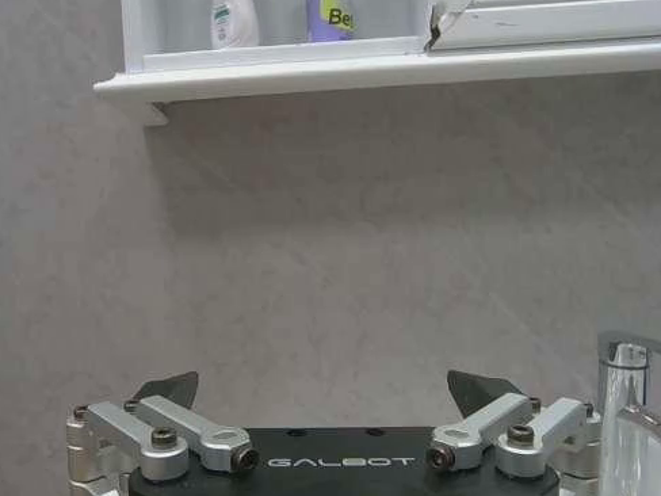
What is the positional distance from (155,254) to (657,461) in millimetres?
570

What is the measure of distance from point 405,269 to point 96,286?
0.338 m

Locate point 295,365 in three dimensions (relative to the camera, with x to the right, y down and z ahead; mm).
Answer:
(-38, 128, 576)

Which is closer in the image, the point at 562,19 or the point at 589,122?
the point at 562,19

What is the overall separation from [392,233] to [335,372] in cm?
16.1

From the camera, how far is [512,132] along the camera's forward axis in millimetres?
573

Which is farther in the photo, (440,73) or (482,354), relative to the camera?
(482,354)

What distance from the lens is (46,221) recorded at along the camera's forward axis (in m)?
0.567

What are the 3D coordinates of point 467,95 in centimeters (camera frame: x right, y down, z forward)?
(14.4, -16.0, 57.1)

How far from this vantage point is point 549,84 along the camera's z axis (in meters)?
0.573

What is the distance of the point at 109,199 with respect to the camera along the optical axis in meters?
0.568

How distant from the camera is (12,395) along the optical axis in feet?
1.877

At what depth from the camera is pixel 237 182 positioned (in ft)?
1.868

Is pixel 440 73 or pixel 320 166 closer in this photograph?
pixel 440 73

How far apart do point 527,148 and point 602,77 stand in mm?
105

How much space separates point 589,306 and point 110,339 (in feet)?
1.710

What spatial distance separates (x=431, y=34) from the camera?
46.1 centimetres

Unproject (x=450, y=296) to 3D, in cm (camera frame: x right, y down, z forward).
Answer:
(12.7, 5.2, 57.7)

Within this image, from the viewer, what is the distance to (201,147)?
56.8 centimetres

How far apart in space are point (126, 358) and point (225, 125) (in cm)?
27.8

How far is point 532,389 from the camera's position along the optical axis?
585 millimetres
